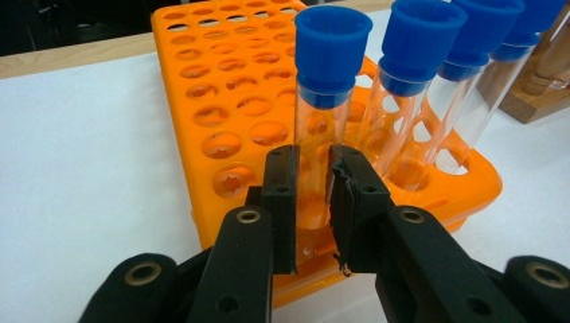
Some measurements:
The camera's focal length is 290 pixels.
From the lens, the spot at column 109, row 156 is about 193 mm away.
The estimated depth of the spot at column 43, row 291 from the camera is 134 mm.
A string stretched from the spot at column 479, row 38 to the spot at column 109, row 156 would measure 206 mm.
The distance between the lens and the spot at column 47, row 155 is 192 mm.
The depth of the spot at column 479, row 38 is 72 mm.
